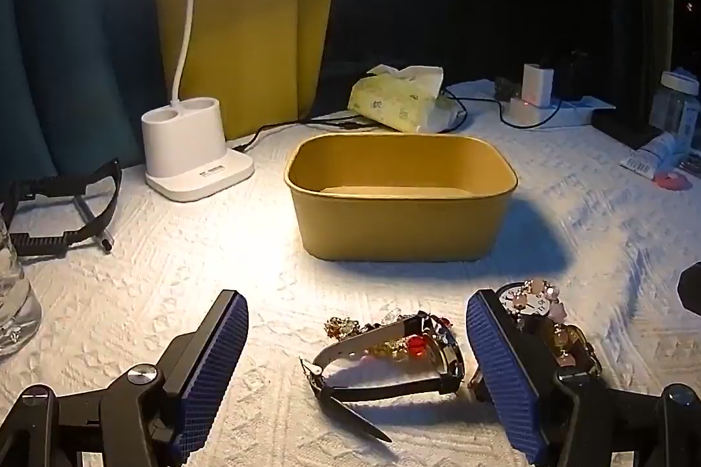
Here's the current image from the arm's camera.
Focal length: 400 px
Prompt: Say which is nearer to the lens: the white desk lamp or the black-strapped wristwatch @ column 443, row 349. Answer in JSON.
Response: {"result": "black-strapped wristwatch"}

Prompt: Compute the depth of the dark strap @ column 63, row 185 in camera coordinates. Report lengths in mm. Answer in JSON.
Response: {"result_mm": 330}

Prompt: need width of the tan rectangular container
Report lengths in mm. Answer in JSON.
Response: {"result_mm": 142}

